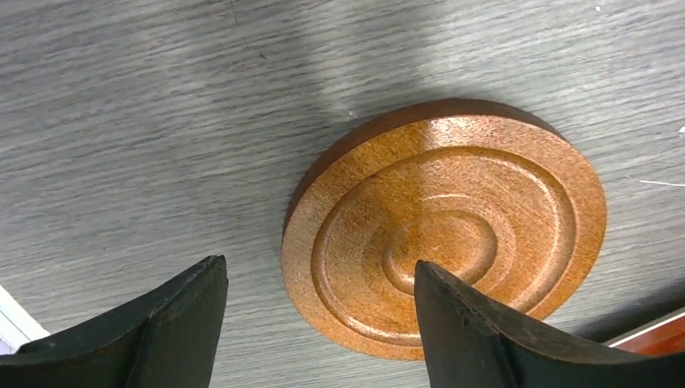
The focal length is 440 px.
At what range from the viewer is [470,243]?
152 millimetres

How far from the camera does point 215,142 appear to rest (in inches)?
5.24

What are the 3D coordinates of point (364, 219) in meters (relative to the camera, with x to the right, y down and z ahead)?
(0.007, 0.009, 0.144)

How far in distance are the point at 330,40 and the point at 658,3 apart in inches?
3.41

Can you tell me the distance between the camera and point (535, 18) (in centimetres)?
12.0

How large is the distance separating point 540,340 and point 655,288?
140 millimetres

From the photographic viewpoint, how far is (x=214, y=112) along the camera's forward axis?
12.8 centimetres

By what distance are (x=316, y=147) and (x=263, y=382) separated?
127 millimetres

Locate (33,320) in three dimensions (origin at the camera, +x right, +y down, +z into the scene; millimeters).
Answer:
(-126, 52, 171)

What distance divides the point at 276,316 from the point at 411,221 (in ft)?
0.24

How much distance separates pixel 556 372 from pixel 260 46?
101 millimetres

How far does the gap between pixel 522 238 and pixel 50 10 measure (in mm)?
154

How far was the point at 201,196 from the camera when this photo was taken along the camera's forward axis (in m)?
0.14

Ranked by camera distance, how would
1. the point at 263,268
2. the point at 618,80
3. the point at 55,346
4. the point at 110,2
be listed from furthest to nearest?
the point at 263,268 > the point at 618,80 > the point at 110,2 > the point at 55,346

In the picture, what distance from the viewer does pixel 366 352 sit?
179mm

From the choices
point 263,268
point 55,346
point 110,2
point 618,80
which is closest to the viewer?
point 55,346

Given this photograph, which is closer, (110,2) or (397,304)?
(110,2)

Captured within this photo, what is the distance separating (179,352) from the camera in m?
0.10

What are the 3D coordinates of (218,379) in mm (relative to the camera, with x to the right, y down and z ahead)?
(-58, 87, 200)

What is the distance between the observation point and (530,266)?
0.16m

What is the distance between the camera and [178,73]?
121 millimetres

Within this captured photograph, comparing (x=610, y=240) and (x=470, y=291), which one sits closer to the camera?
(x=470, y=291)

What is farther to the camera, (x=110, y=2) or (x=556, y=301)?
(x=556, y=301)
